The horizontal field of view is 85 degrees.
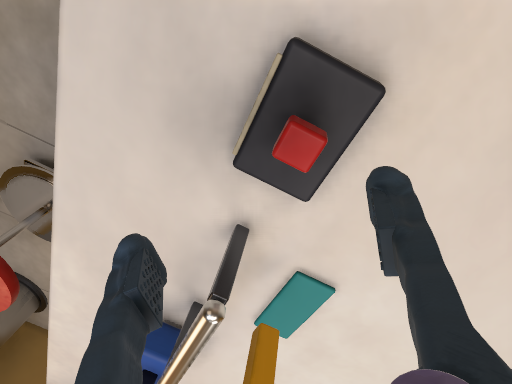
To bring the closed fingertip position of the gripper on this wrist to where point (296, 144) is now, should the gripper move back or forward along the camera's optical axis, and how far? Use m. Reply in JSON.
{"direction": "forward", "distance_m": 0.088}

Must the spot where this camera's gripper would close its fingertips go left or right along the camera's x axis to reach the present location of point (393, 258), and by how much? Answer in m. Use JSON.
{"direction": "right", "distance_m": 0.045}

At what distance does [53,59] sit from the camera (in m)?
1.055

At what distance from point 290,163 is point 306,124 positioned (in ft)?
0.110

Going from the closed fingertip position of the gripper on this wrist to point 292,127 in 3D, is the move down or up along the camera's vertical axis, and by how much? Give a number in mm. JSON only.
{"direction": "up", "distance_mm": 66}

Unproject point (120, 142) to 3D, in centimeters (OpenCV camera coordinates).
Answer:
(-15.2, -5.6, 31.6)

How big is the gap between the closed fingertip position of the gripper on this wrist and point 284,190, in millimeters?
159

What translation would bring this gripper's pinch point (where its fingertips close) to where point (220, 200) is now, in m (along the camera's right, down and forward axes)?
(-0.043, -0.006, 0.200)

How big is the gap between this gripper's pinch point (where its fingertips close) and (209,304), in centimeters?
14.7

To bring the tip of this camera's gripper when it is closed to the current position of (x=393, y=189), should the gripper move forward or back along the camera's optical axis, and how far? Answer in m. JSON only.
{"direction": "back", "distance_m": 0.027}

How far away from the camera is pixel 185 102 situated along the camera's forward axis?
279mm

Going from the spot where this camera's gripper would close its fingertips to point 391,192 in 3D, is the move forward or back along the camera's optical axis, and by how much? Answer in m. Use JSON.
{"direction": "back", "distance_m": 0.028}

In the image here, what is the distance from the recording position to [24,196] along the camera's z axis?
1263 mm

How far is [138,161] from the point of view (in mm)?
326

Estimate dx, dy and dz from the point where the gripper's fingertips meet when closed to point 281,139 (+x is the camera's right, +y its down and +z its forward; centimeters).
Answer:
(1.9, -5.8, 8.9)

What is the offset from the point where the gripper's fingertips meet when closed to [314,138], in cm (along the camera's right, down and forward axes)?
(4.4, -5.8, 8.3)

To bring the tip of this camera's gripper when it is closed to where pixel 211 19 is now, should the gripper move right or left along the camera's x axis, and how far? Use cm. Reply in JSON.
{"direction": "left", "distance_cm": 3.9}

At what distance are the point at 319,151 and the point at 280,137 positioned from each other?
33 mm

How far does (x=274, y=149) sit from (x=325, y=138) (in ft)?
0.135

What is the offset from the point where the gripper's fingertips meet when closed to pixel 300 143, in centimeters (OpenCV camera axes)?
(3.4, -5.4, 8.7)
